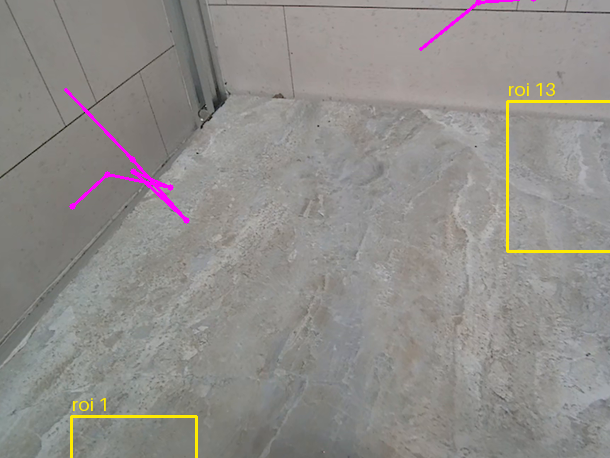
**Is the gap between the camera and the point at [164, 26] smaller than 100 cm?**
Yes

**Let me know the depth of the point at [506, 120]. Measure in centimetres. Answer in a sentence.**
That's 40.4 cm.

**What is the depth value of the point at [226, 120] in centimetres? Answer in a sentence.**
It's about 45.8 cm away.

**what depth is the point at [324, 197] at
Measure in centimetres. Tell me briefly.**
Depth: 35.7 cm.

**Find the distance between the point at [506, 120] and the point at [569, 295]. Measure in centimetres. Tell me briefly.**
roughly 18.8 cm

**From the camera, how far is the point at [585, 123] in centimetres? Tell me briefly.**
Looks like 38.7 cm.

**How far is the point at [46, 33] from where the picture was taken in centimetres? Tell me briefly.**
Looks like 36.2 cm.

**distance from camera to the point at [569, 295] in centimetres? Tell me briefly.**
About 26.5 cm from the camera.

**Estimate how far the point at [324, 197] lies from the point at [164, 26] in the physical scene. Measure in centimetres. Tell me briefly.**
Straight line: 25.4 cm.

